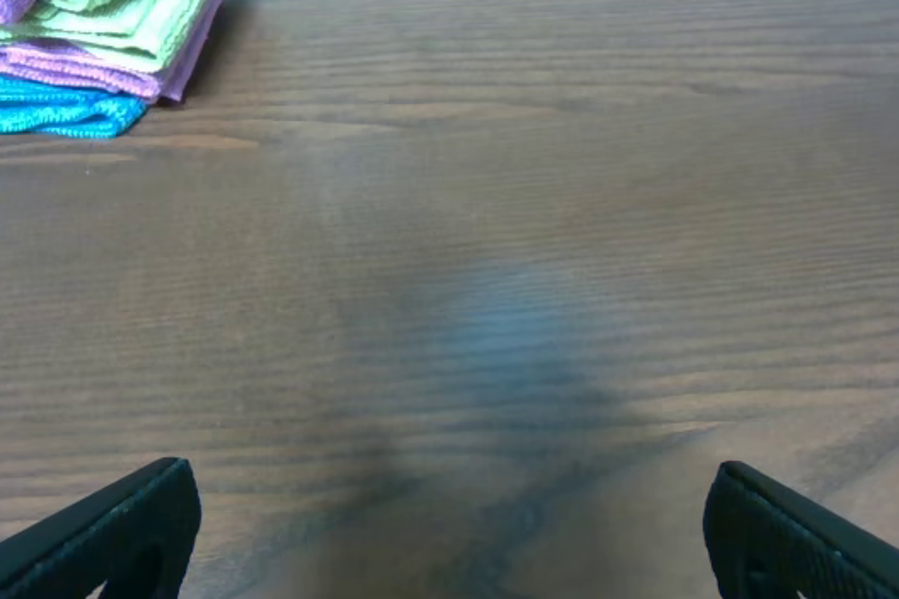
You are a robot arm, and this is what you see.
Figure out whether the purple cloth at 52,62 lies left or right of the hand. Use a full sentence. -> From the hand's current position, the purple cloth at 52,62 is to the left.
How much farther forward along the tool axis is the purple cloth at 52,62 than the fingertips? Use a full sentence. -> Along the tool axis, the purple cloth at 52,62 sits beyond the tool tip by 21.7 cm.
